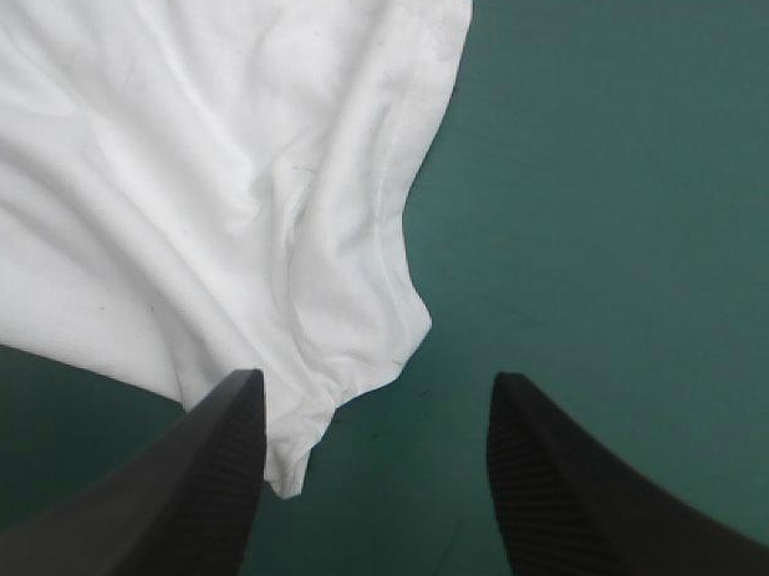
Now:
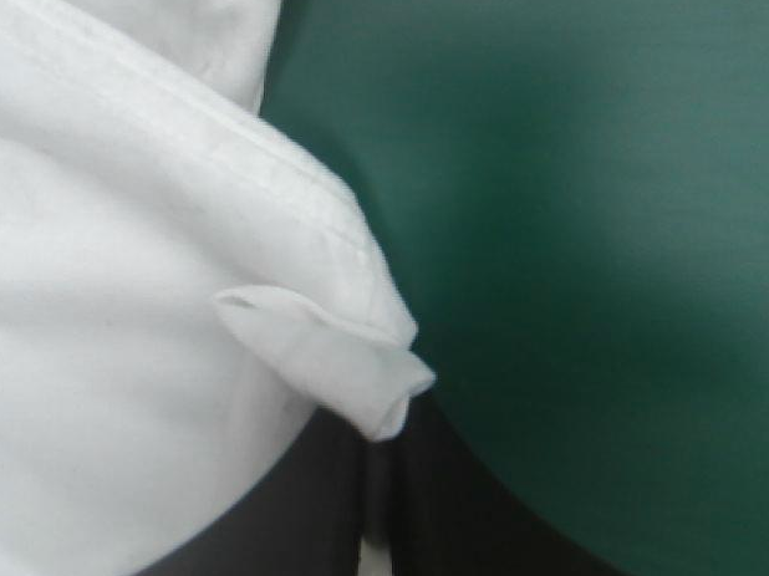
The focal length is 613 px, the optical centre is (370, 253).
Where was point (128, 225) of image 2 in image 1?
[336, 9]
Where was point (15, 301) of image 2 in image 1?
[280, 30]
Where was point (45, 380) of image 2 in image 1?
[282, 66]
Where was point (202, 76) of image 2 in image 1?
out of view
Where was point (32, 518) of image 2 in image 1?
[257, 130]
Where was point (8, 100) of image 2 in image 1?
out of view
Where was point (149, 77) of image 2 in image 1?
out of view
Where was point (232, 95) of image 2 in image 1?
out of view
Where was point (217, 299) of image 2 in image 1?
[367, 41]
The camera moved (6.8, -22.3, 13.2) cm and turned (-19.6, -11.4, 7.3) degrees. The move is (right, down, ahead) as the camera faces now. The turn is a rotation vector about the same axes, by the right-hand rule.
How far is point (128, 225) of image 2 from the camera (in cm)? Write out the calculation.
Same point in image 1: (336, 9)
Lens distortion: small
Without the rotation = (336, 9) rotated by (19.6, 11.4, -7.3) degrees = (412, -287)
Parallax in y = -287 − 225 = -512 px
Pixels from centre = -287 − 253 = -540 px
Depth = (focal length × move down − pixels from centre × move ahead) ÷ parallax = (613 × (-22.3) − (-540) × 13.2) ÷ (-512) = (-13669.9 − (-7128)) ÷ (-512) = -6541.9 ÷ (-512) = 12.8 cm
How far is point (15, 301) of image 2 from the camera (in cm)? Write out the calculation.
Same point in image 1: (280, 30)
Lens distortion: small
Without the rotation = (280, 30) rotated by (19.6, 11.4, -7.3) degrees = (349, -238)
Parallax in y = -238 − 301 = -539 px
Pixels from centre = -238 − 253 = -491 px
Depth = (focal length × move down − pixels from centre × move ahead) ÷ parallax = (613 × (-22.3) − (-491) × 13.2) ÷ (-539) = (-13669.9 − (-6481.2)) ÷ (-539) = -7188.7 ÷ (-539) = 13.3 cm
